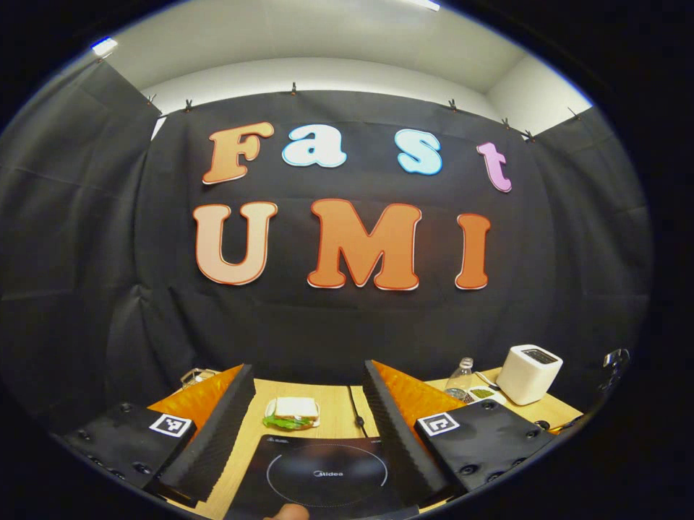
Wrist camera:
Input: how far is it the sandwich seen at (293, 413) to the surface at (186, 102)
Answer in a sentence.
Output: They're about 179.3 centimetres apart.
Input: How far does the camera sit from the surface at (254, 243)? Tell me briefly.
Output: 68.4 centimetres, roughly.
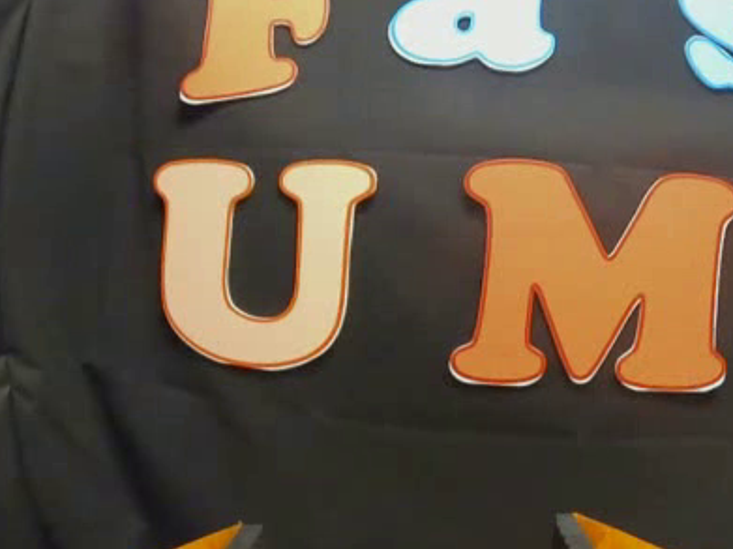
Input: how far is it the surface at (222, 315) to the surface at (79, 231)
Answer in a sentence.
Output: They're about 29.8 centimetres apart.
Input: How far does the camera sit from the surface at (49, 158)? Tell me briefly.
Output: 86.0 centimetres, roughly.
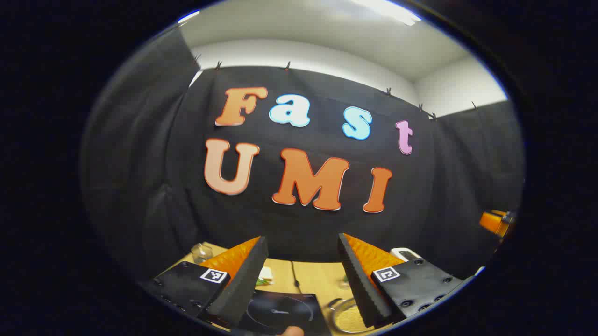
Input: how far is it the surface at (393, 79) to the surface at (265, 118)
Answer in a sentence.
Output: They're about 128.8 centimetres apart.
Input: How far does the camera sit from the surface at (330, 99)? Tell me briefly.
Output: 76.2 centimetres, roughly.
